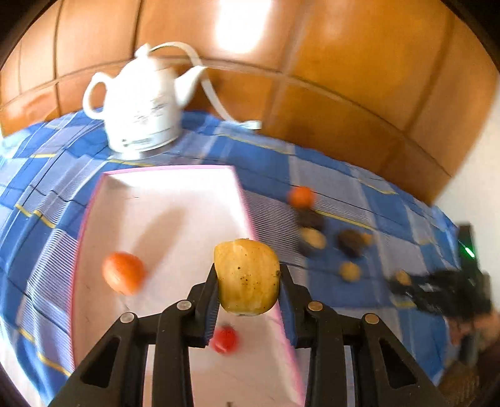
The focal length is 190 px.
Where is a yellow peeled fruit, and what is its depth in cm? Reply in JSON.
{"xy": [247, 272], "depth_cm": 9.7}
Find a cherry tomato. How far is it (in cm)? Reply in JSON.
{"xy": [224, 340], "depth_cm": 13.0}
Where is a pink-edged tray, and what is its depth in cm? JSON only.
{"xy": [175, 200], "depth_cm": 23.9}
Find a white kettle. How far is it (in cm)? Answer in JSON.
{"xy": [141, 103], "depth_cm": 22.2}
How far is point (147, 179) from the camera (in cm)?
23.8
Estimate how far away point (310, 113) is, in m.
0.40
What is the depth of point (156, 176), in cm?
24.0
